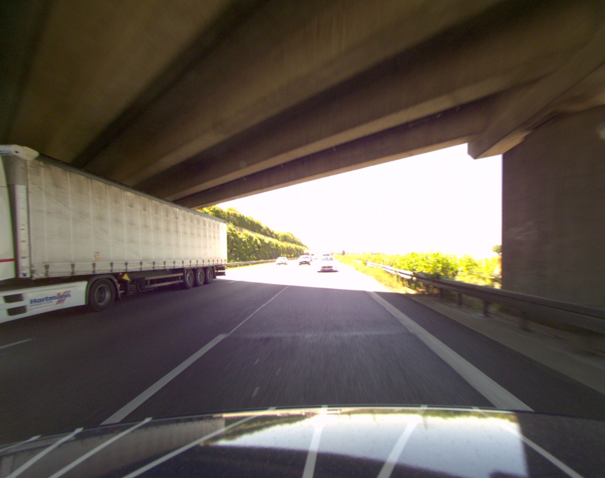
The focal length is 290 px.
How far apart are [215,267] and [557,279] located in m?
16.5

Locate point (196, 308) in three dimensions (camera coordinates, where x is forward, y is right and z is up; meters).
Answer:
(9.91, -3.49, -2.34)

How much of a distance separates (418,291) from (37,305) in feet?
34.5

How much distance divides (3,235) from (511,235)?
36.1ft

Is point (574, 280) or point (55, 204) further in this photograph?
point (55, 204)

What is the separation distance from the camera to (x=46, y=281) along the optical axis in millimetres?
7417

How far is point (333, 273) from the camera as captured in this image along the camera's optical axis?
26558 millimetres

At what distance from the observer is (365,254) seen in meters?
30.9

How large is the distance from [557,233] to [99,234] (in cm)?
1140

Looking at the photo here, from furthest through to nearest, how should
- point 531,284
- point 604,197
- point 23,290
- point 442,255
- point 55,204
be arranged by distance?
point 442,255 → point 23,290 → point 55,204 → point 531,284 → point 604,197

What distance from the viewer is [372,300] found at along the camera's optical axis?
10.3 m

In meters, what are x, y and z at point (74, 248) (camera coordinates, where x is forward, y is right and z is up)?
(8.25, -5.98, -0.30)

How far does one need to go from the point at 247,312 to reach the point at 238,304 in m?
1.67

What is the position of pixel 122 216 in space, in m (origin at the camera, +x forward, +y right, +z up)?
(10.28, -5.87, 0.69)

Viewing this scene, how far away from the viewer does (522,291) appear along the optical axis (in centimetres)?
593

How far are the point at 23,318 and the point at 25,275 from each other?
98cm

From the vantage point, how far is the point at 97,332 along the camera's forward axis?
7.03m

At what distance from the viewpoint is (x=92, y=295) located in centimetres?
880

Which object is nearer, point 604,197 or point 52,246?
point 604,197

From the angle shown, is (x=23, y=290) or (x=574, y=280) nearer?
(x=574, y=280)

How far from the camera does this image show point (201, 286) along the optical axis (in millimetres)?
16030

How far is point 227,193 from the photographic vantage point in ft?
56.6

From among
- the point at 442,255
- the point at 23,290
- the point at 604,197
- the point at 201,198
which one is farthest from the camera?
the point at 201,198
